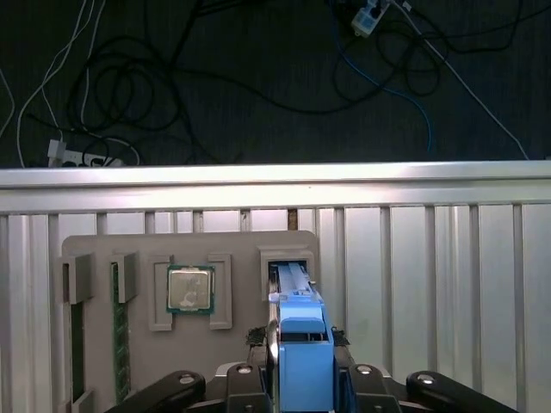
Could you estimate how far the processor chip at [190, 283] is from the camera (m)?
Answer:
0.263 m
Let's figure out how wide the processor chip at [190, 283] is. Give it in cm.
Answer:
3.5 cm
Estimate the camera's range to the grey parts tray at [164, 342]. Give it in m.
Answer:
0.274 m
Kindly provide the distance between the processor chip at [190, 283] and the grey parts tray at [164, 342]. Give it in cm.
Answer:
5.7 cm
